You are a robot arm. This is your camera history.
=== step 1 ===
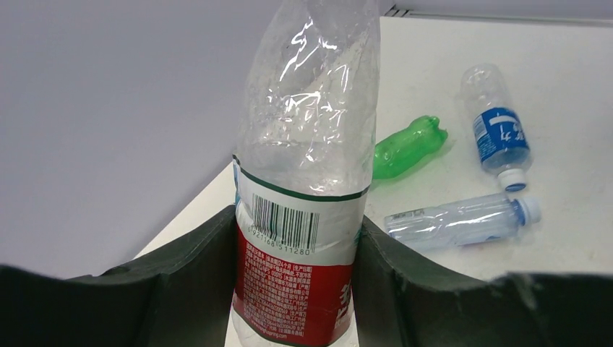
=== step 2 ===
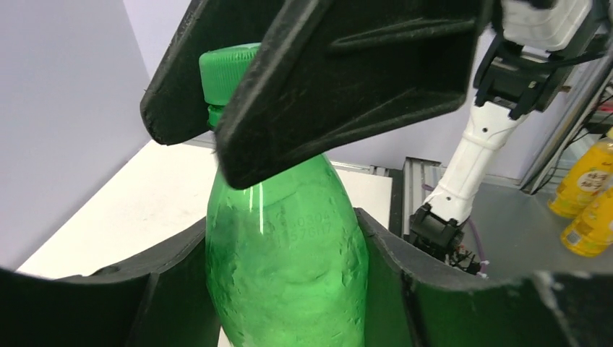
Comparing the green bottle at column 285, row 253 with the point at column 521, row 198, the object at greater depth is the point at column 521, row 198.
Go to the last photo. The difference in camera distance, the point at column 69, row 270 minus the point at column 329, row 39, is 540 mm.
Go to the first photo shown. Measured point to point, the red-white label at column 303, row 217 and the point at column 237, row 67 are 600 mm apart.
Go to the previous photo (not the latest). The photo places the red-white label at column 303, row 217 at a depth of 98 mm.
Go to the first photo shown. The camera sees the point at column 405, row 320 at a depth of 63 mm.
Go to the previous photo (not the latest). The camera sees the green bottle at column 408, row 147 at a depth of 486 mm.
